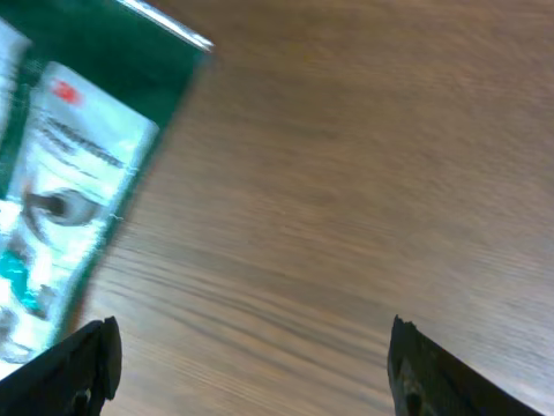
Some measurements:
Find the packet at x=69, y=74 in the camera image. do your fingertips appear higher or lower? Lower
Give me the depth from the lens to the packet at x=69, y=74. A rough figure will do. Approximately 19 centimeters
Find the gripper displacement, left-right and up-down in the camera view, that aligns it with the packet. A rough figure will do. Left: 9 centimeters, then up: 5 centimeters
